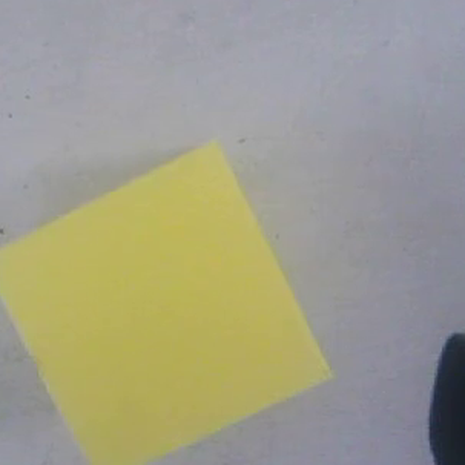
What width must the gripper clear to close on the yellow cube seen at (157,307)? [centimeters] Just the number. 6.0
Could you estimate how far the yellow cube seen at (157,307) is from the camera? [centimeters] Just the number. 16.7
